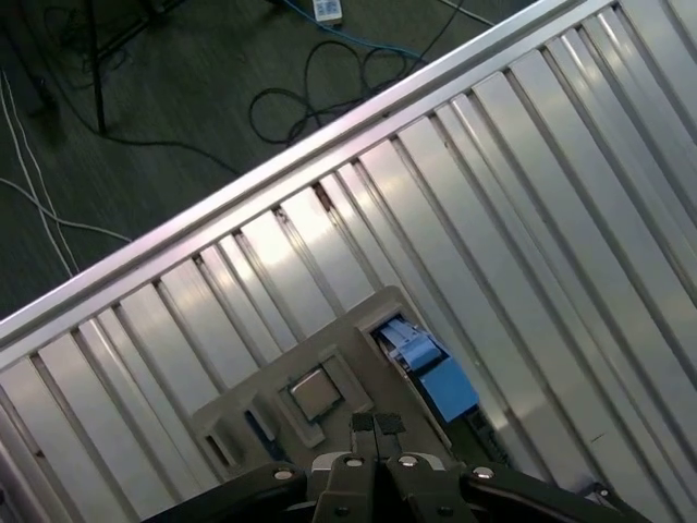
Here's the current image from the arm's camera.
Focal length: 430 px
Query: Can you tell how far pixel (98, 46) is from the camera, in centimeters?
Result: Depth: 116.5 centimeters.
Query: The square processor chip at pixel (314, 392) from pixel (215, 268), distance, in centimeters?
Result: I get 13.4 centimeters.
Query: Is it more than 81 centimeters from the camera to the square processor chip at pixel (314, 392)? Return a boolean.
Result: False
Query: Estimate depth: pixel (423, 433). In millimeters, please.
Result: 364 millimeters, roughly.
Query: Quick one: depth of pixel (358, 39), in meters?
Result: Looks like 1.227 meters.
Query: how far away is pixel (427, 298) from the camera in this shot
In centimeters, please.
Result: Its depth is about 37.6 centimeters.
